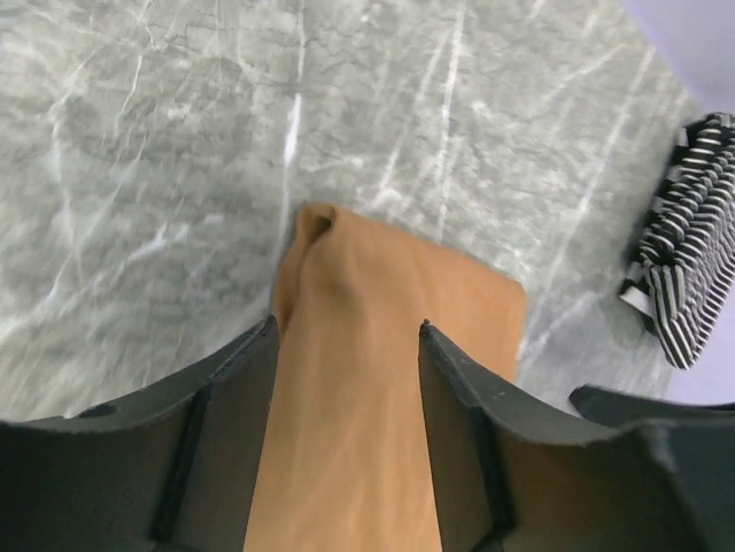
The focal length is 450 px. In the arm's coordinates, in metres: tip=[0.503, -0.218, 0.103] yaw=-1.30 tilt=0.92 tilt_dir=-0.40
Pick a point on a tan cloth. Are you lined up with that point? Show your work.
Tan cloth: pixel (346, 474)
Going straight down, the gripper lands at: (246, 287)
Gap right in the picture: about 0.040 m
Gap up in the picture: about -0.102 m
Picture right, in the arm's axes = (cos(yaw), sin(yaw)) = (cos(-1.30), sin(-1.30)) = (0.267, -0.964)
Picture up, in the arm's axes = (-sin(yaw), cos(yaw)) = (0.964, 0.267)
Move = gap right * picture right + gap up * picture up = 0.040 * (0.267, -0.964) + (-0.102) * (0.964, 0.267) = (-0.088, -0.066) m
Goal = tip + move = (0.503, -0.218) + (-0.088, -0.066) = (0.415, -0.284) m
Distance to move = sqrt((-0.088)^2 + (-0.066)^2) = 0.110 m
Lined up (within 0.02 m)? 0.110 >= 0.02, so no
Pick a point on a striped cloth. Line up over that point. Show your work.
Striped cloth: pixel (680, 276)
Going straight down, the gripper lands at: (246, 287)
Gap right in the picture: about 0.385 m
Gap up in the picture: about -0.031 m, after correcting for the viewing angle (in raw pixels, the point is above the landing spot)
Picture right, in the arm's axes = (cos(yaw), sin(yaw)) = (cos(-1.30), sin(-1.30)) = (0.267, -0.964)
Picture up, in the arm's axes = (-sin(yaw), cos(yaw)) = (0.964, 0.267)
Move = gap right * picture right + gap up * picture up = 0.385 * (0.267, -0.964) + (-0.031) * (0.964, 0.267) = (0.073, -0.379) m
Goal = tip + move = (0.503, -0.218) + (0.073, -0.379) = (0.576, -0.597) m
Distance to move = sqrt(0.073^2 + (-0.379)^2) = 0.386 m
Lined up before moving (within 0.02 m)? 0.386 >= 0.02, so no
